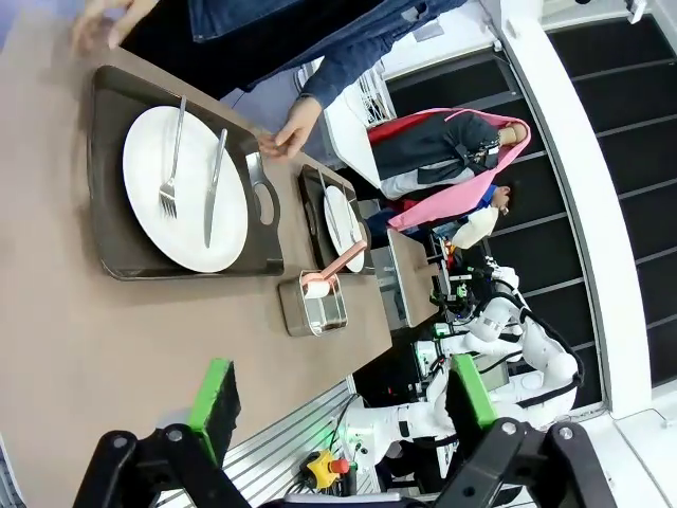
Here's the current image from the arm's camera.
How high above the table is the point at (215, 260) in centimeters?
2.1
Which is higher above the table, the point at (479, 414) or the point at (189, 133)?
point at (479, 414)
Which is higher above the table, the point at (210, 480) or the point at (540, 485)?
point at (540, 485)
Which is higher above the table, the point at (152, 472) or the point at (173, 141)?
point at (152, 472)
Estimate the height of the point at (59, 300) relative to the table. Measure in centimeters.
0.0
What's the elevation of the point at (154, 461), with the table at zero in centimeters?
27.5
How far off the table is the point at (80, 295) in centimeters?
0.0
